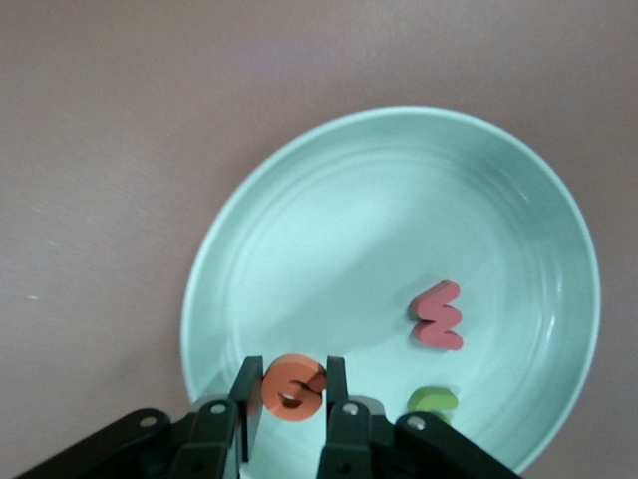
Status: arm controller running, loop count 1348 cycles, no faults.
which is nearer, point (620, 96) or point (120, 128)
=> point (120, 128)
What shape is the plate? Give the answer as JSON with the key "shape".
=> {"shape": "round"}
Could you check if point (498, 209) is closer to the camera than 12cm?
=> no
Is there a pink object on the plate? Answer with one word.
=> Yes
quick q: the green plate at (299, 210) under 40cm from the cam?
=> yes
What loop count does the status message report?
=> The reported loop count is 1348 cycles.
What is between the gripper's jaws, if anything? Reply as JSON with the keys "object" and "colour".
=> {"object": "small rounded piece", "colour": "orange"}
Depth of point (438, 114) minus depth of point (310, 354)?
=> around -2.8cm
